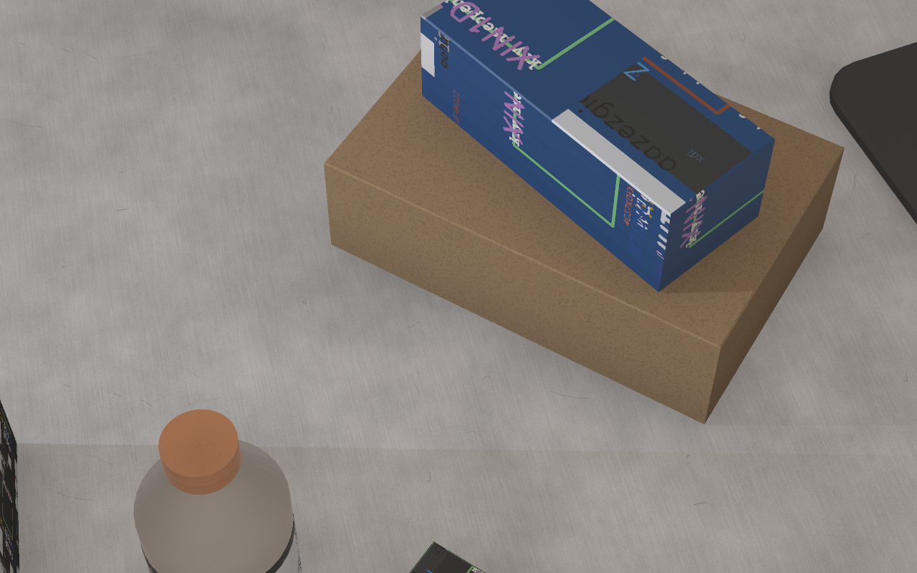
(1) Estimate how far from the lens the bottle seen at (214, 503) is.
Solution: 663 mm.
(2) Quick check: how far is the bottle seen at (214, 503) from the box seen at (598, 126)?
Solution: 256 mm.
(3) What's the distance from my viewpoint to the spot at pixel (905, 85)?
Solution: 961 mm.
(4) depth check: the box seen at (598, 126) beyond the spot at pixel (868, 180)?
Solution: Nope.
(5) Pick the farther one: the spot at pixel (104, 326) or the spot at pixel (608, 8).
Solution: The spot at pixel (608, 8).
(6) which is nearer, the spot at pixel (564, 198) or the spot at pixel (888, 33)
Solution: The spot at pixel (564, 198).
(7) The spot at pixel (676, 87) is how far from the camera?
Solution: 806 mm.
